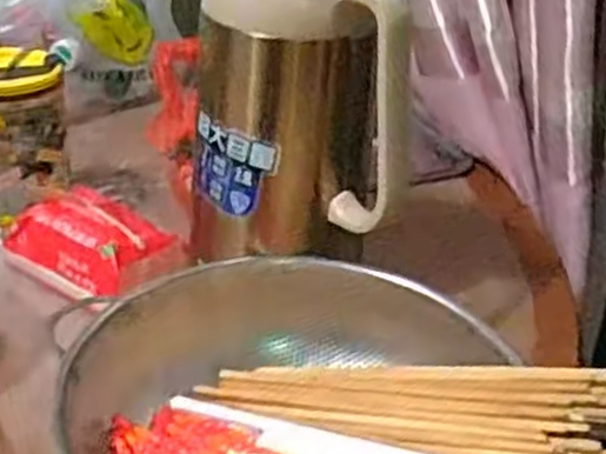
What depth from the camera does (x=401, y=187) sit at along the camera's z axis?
56.4 centimetres

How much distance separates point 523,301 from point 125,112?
0.527 meters

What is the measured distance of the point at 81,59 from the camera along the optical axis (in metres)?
0.940

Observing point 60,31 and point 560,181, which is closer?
point 560,181

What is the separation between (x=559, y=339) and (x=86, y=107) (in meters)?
0.573

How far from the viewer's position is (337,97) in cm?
59.1

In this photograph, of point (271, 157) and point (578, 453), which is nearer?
point (578, 453)

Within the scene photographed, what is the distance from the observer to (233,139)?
58.0 centimetres

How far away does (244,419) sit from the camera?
533mm

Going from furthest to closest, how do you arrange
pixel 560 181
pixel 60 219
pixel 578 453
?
pixel 560 181 → pixel 60 219 → pixel 578 453

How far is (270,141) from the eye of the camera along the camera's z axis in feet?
1.946

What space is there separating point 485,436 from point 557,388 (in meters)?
0.055

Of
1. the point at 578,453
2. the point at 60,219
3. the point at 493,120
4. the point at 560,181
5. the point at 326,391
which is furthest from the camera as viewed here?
the point at 493,120

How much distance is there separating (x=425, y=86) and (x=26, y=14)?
0.451 meters

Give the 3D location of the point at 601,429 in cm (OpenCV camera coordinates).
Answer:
(15.7, 10.6, 45.1)

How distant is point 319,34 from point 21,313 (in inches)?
12.70

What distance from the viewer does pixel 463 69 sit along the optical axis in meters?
0.893

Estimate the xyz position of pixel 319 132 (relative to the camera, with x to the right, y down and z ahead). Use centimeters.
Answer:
(1.1, -6.6, 60.0)

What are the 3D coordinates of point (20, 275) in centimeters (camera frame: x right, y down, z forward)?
(-22.7, 3.9, 69.0)

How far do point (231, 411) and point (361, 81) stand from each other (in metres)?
0.237

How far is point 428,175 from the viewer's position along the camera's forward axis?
3.175ft

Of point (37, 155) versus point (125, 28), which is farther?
point (125, 28)

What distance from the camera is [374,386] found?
1.722 ft
